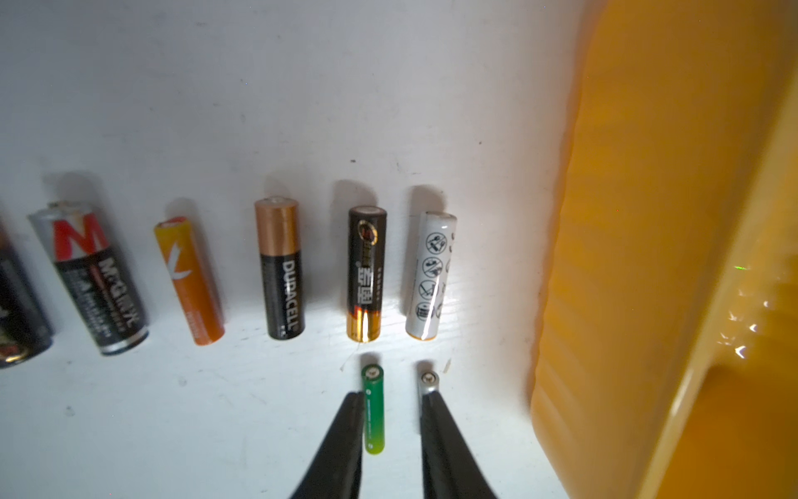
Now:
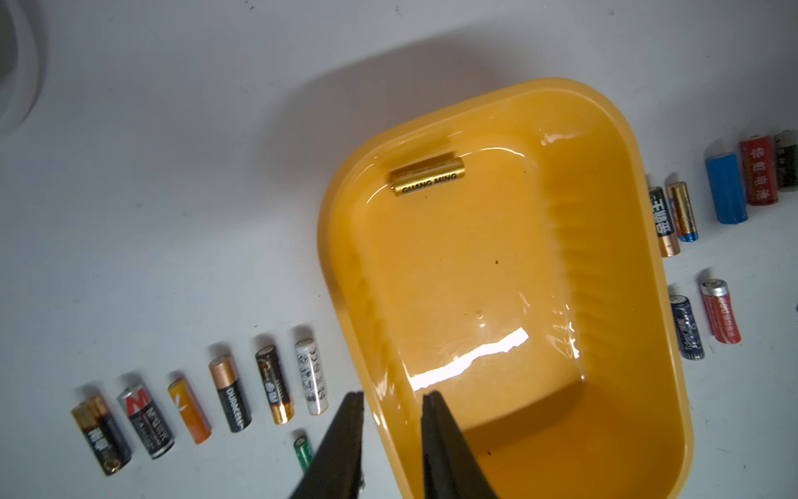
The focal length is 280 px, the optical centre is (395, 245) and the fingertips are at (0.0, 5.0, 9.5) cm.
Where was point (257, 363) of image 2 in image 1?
[352, 228]
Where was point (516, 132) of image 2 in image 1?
out of view
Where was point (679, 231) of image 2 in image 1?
out of view
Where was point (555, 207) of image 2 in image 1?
out of view
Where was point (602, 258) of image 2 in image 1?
out of view
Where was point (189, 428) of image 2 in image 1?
[189, 314]
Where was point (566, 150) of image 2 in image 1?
out of view
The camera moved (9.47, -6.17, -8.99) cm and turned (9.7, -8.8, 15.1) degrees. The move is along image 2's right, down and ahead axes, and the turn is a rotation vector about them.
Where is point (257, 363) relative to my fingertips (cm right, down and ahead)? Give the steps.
In image 1: (352, 228)
Lens distortion: small
Corrected for the turn = (352, 228) rotated by (-9.7, 8.8, -15.1) degrees = (398, 281)
Disparity in x = 398 - 257 = 141 px
Pixels from centre = 398 - 395 = 3 px
Depth = (focal length * move right - pixels from centre * move ahead) / disparity = (280 * 9.47 - 3 * (-8.99)) / 141 = (2651.6 - (-26.97)) / 141 = 2678.57 / 141 = 19.0 cm
Right of the camera ~ -9.4 cm
Down from the camera ~ 7.5 cm
From the fingertips = (right, down, depth) - fingertips = (-9.4, 7.5, 19.0) - (0.0, 5.0, 9.5) = (-9.4, 2.5, 9.5) cm
Between the fingers? no
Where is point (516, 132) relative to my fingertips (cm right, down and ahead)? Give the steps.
In image 1: out of view, so can't triangulate
Estimated depth ~ 18.1 cm
Right of the camera ~ 7.8 cm
Down from the camera ~ -6.9 cm
From the fingertips = (right, down, depth) - fingertips = (7.8, -6.9, 18.1) - (0.0, 5.0, 9.5) = (7.8, -11.9, 8.6) cm
Between the fingers? no
